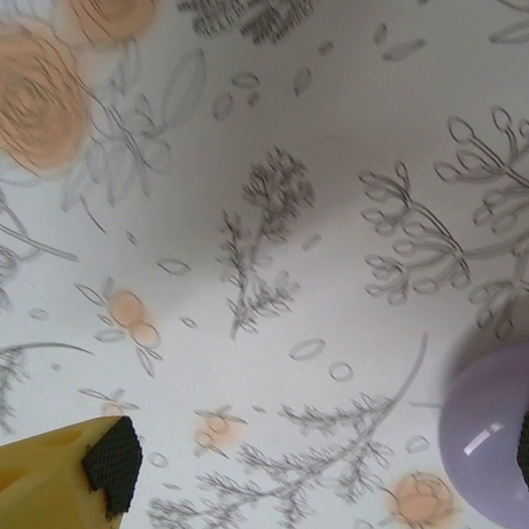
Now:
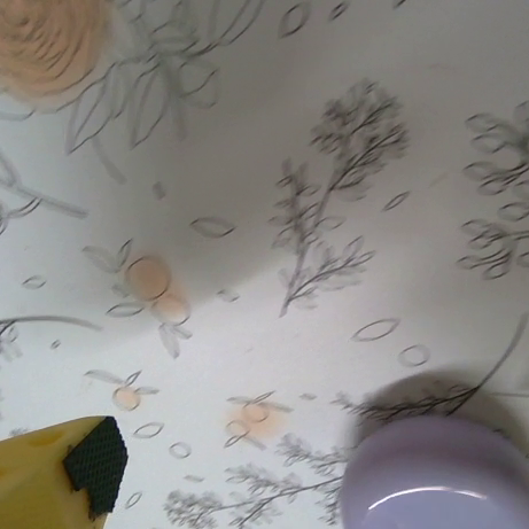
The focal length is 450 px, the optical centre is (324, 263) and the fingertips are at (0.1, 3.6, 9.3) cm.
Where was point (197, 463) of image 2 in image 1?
[173, 472]
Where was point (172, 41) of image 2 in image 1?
[136, 126]
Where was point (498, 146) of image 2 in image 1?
[384, 196]
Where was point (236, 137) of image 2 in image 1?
[187, 195]
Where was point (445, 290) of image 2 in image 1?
[358, 315]
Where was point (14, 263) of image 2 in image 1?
[23, 299]
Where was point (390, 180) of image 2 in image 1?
[305, 226]
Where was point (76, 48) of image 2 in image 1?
[67, 132]
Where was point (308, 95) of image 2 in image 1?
[237, 162]
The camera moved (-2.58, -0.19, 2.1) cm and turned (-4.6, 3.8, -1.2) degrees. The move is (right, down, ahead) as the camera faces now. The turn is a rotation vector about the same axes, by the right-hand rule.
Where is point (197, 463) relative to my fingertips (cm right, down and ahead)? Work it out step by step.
Match in image 1: (173, 472)
Lens distortion: small
With the camera's turn undone = (173, 472) rotated by (4.6, -3.8, 1.2) degrees = (141, 431)
Shift in x = 141 - 197 = -56 px
Pixels from centre = 141 - 324 = -183 px
Depth = (focal length * move right - pixels from centre * move ahead) / shift = (450 * (-2.58) - (-183) * 2.1) / (-56) = (-1161 - (-384.3)) / (-56) = -776.7 / (-56) = 13.9 cm
Right of the camera = (x - centre x) * depth / focal length = (197 - 324) * 13.9 / 450 = -3.9 cm
Down from the camera = (y - centre y) * depth / focal length = (463 - 263) * 13.9 / 450 = 6.2 cm
From the fingertips = (right, down, depth) - fingertips = (-3.9, 6.2, 13.9) - (0.1, 3.6, 9.3) = (-4.0, 2.6, 4.6) cm
Would the fingertips close on that exact spot? no
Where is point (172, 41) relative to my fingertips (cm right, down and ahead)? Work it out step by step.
Match in image 1: (136, 126)
Lens distortion: small
With the camera's turn undone = (136, 126) rotated by (4.6, -3.8, 1.2) degrees = (97, 76)
Shift in x = 97 - 172 = -75 px
Pixels from centre = 97 - 324 = -227 px
Depth = (focal length * move right - pixels from centre * move ahead) / shift = (450 * (-2.58) - (-227) * 2.1) / (-75) = (-1161 - (-476.7)) / (-75) = -684.3 / (-75) = 9.1 cm
Right of the camera = (x - centre x) * depth / focal length = (172 - 324) * 9.1 / 450 = -3.1 cm
Down from the camera = (y - centre y) * depth / focal length = (41 - 263) * 9.1 / 450 = -4.5 cm
From the fingertips = (right, down, depth) - fingertips = (-3.1, -4.5, 9.1) - (0.1, 3.6, 9.3) = (-3.2, -8.1, -0.2) cm
Would the fingertips close on that exact spot? no
